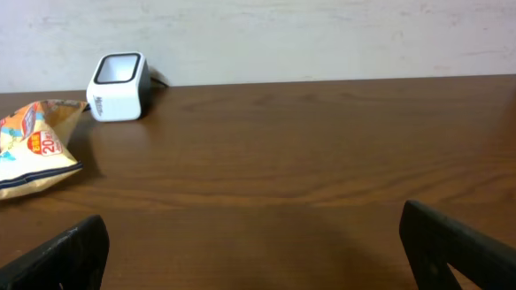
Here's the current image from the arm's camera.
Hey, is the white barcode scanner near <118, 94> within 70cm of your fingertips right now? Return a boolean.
True
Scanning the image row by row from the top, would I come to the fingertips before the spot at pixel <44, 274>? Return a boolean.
True
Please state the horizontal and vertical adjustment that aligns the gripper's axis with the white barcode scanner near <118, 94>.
Left: 21.3cm, down: 7.1cm
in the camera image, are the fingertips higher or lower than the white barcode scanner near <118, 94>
Lower
